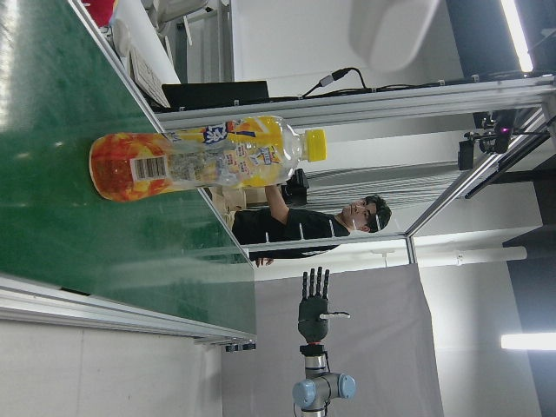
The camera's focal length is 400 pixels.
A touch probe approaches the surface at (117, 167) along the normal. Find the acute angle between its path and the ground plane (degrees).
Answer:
8 degrees.
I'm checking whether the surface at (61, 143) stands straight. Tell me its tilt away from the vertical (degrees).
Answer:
90 degrees.
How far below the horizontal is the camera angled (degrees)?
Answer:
2 degrees.
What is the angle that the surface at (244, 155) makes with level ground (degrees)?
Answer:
86 degrees.
